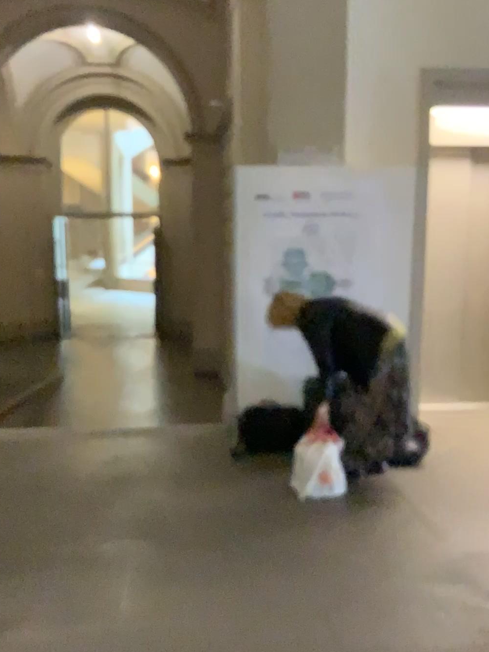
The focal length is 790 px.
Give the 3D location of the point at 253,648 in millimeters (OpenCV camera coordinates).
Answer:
(34, 1174, 2818)

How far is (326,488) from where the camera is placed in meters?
4.45

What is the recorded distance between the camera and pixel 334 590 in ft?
10.8

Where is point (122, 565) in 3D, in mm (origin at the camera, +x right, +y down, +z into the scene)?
(-556, 1087, 3546)

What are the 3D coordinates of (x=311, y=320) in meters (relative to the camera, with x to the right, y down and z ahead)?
(0.41, -0.03, 4.77)

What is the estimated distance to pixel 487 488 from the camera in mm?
4623

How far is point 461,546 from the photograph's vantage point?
376cm

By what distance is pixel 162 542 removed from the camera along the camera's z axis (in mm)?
3813

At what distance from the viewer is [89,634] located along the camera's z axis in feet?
9.57

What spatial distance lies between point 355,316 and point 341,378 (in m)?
0.38

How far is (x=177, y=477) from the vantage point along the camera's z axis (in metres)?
4.83

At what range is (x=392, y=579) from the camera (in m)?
3.40

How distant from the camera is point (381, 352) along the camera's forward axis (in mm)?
4646
